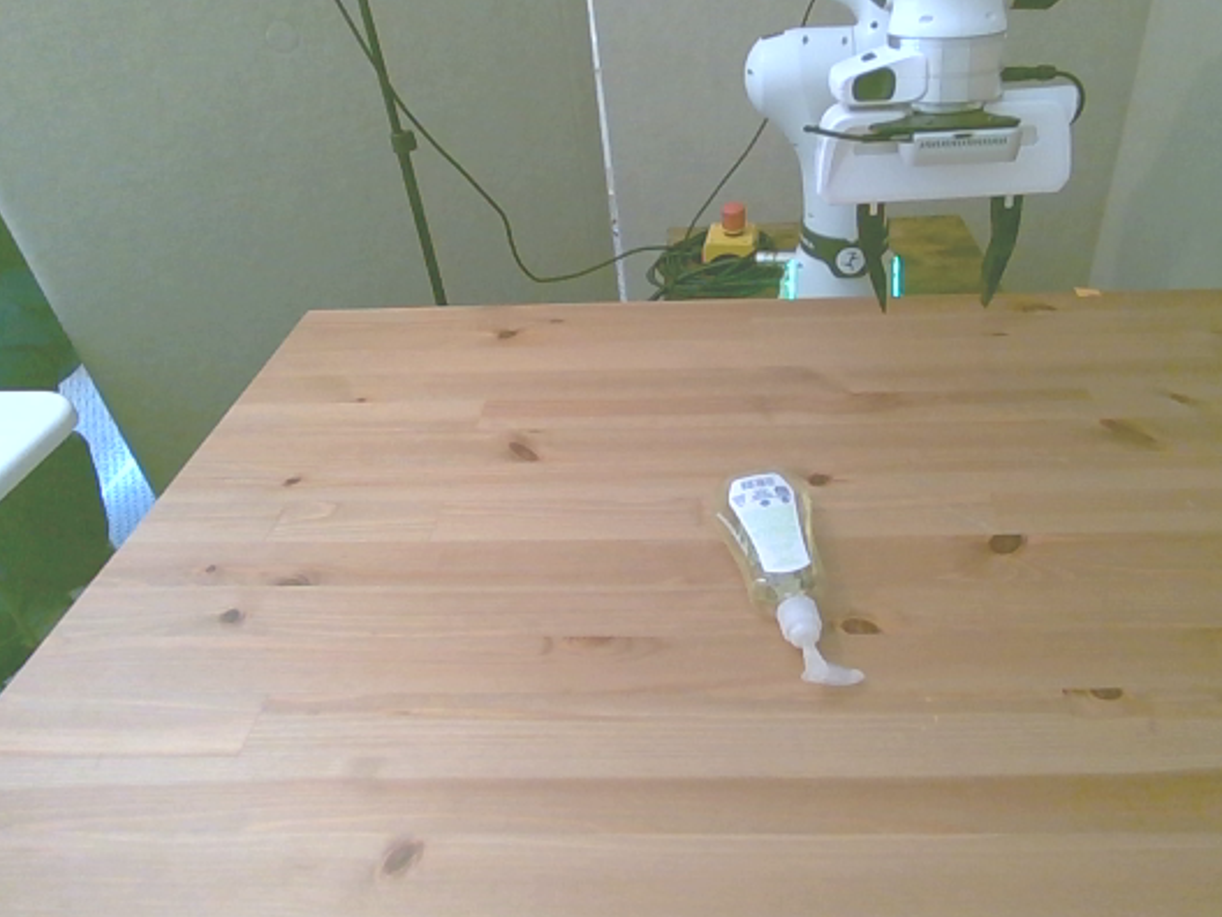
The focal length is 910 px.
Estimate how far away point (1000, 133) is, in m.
0.695
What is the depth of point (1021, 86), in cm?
69.0
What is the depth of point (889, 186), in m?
0.713
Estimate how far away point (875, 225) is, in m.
0.736
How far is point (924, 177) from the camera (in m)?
0.709
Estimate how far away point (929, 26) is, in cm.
64.0
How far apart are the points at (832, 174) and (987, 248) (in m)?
0.149
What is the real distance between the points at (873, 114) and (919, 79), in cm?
4.2
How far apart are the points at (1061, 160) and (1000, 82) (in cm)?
8.3
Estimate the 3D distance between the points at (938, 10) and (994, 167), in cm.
13.2
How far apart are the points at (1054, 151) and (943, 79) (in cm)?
11.5
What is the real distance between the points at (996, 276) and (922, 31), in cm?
21.5
